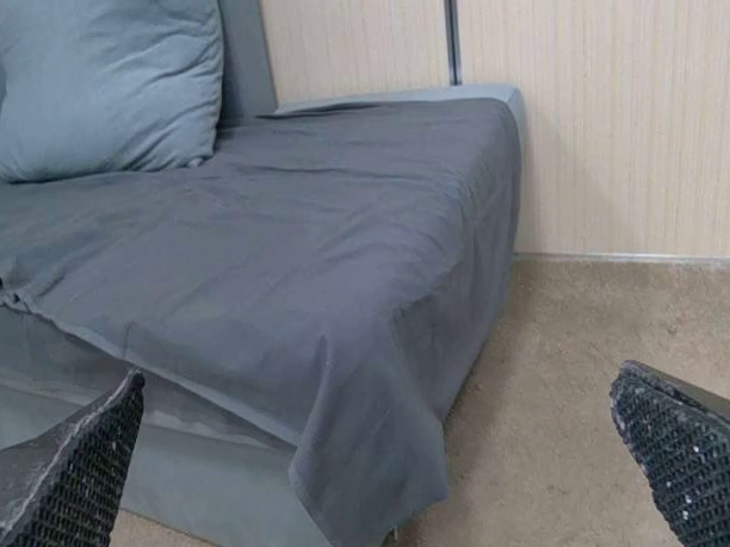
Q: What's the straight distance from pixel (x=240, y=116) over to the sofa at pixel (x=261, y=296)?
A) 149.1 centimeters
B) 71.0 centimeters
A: B
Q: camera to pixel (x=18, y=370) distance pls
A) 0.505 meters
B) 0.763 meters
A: B
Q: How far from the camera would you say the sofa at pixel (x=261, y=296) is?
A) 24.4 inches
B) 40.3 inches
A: A
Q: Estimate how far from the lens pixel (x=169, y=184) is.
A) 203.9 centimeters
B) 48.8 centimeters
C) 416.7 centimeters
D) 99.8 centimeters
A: D
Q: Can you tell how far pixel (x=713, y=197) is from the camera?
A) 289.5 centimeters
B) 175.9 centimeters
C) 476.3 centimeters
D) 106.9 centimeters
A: D
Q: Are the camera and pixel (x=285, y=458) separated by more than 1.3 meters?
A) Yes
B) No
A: B
